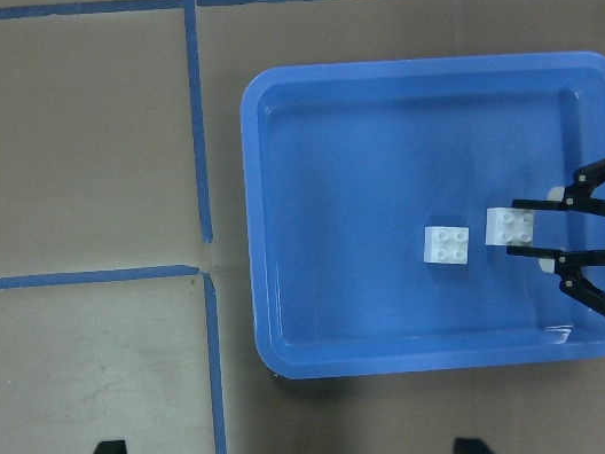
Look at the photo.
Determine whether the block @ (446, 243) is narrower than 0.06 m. Yes.
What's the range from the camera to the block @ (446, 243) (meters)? 0.468 m.
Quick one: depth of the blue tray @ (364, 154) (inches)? 19.1 in.
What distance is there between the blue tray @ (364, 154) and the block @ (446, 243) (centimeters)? 10.8 cm.
